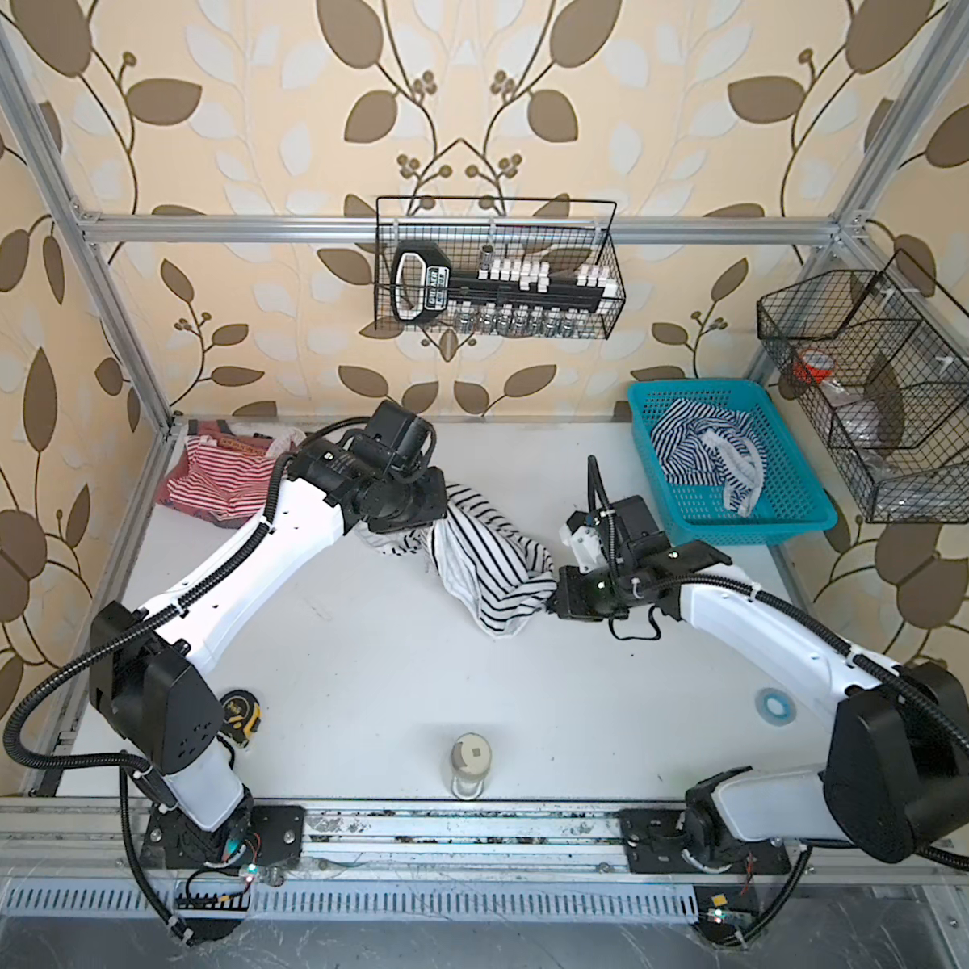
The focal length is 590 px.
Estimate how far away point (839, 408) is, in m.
0.716
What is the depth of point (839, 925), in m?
0.705
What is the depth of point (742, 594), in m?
0.562
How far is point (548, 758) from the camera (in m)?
0.822
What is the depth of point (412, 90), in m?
0.802
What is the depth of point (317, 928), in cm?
69.9
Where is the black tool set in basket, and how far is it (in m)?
(491, 292), 0.851 m
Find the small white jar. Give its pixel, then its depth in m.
(471, 754), 0.722 m
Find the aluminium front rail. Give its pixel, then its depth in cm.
(361, 862), 74.1 cm
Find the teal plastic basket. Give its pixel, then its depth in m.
(728, 466), 1.094 m
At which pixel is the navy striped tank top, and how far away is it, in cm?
(695, 444), 113.8 cm
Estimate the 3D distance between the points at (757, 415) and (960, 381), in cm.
41.8
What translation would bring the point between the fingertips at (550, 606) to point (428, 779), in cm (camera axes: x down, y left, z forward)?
22.3, 18.0, -6.0
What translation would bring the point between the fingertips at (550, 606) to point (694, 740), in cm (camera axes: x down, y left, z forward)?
21.3, -23.0, 3.9
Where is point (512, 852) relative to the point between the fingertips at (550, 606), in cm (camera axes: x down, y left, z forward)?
28.4, 7.6, -12.0
